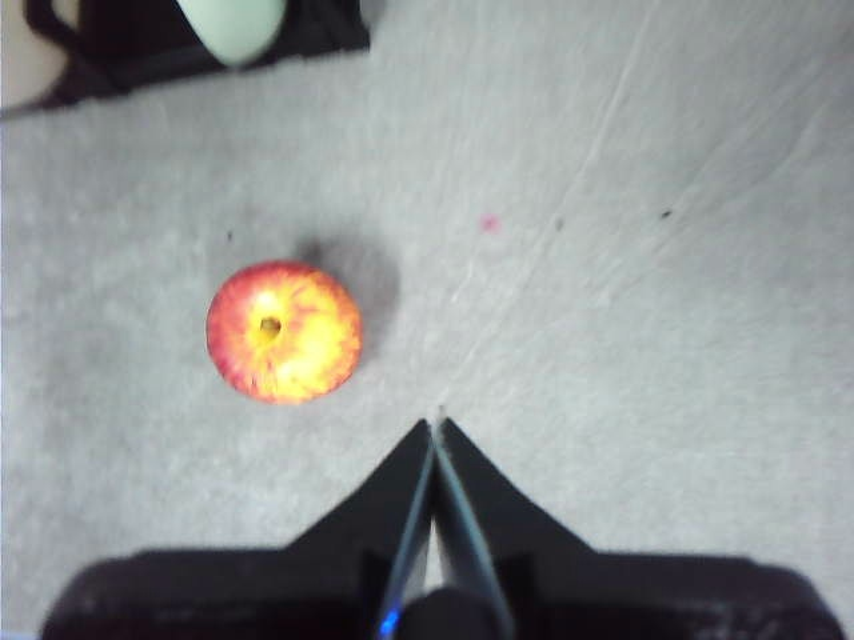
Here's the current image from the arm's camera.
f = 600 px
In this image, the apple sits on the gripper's left.
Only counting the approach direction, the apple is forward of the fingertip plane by 155 mm.
